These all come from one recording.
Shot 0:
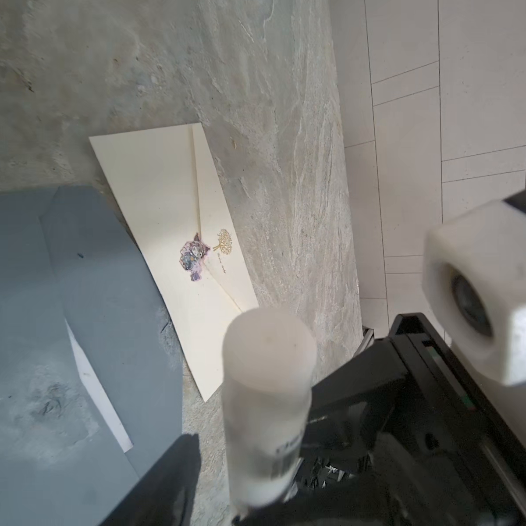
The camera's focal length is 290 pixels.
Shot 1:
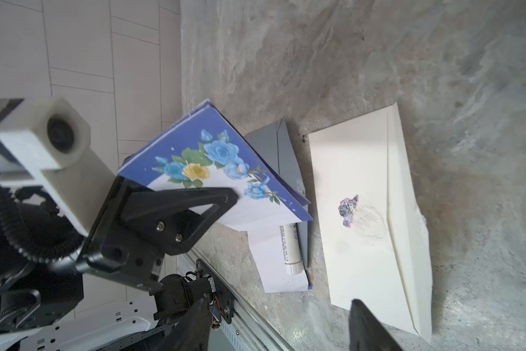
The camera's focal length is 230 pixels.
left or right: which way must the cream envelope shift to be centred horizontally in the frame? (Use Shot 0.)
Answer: right
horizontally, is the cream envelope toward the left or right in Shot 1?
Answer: right
